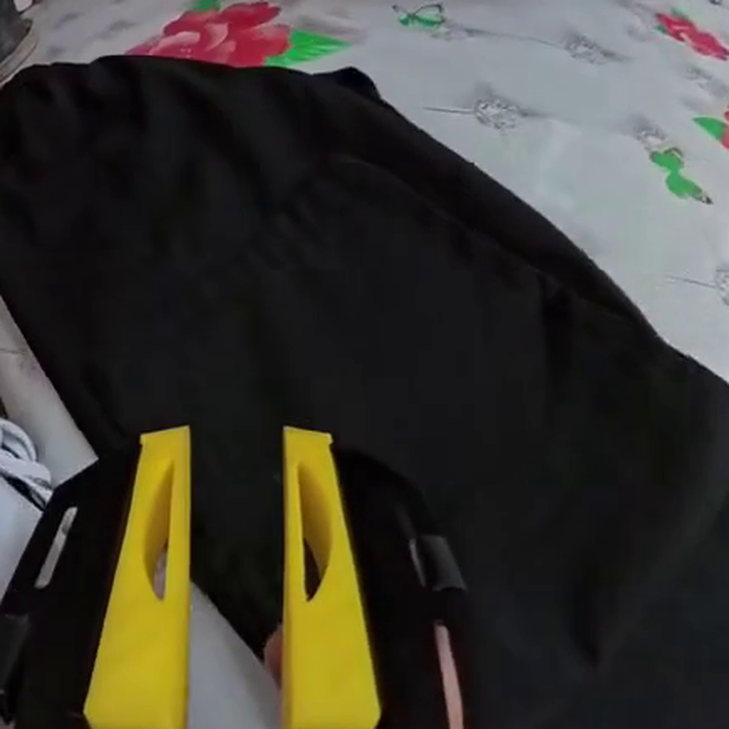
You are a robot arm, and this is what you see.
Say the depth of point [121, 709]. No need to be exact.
5 centimeters
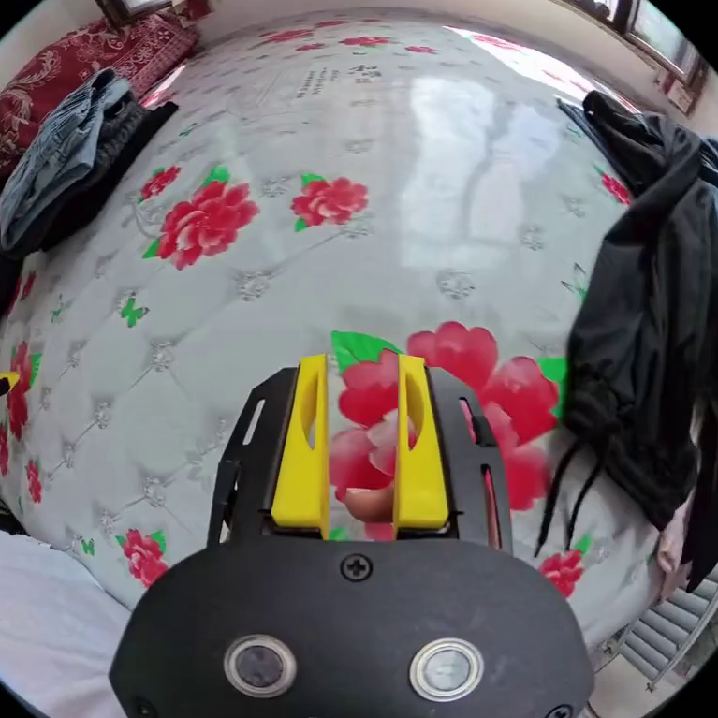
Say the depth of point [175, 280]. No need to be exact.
24 centimeters
